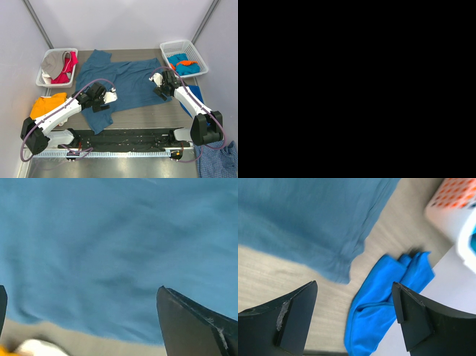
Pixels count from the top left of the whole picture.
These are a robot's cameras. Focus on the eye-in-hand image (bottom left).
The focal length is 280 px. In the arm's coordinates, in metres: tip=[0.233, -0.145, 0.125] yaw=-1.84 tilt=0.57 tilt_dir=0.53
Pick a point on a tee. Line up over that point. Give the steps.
Tee: at (87, 189)
Going straight down, the gripper lands at: (135, 220)
Error right in the picture ≈ -0.045 m
Error up in the picture ≈ 0.022 m
Picture right, in the arm's axes = (cos(yaw), sin(yaw)) = (cos(-1.84), sin(-1.84)) = (-0.266, -0.964)
Picture up, in the arm's axes = (-sin(yaw), cos(yaw)) = (0.964, -0.266)
Move = error right × picture right + error up × picture up = -0.045 × (-0.266, -0.964) + 0.022 × (0.964, -0.266) = (0.033, 0.038) m
New position = tip + move = (0.233, -0.145) + (0.033, 0.038) = (0.266, -0.107) m
Length of the move = √(0.033² + 0.038²) = 0.050 m
Lined up before moving (within 0.02 m)? 0.050 ≥ 0.02, so no
